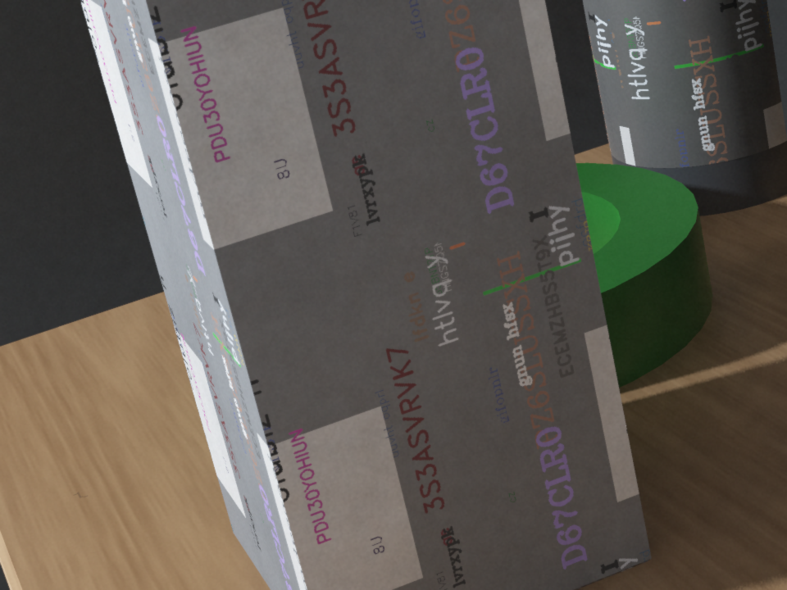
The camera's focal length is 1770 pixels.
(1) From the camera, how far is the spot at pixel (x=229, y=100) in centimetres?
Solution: 28.2 cm
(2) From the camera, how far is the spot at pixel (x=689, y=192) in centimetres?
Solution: 44.7 cm
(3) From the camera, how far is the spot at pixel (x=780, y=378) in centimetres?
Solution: 39.4 cm
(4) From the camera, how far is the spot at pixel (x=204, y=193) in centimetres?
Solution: 28.5 cm
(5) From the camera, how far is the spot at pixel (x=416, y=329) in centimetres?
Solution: 30.4 cm
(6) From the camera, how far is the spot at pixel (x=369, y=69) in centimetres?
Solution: 28.8 cm
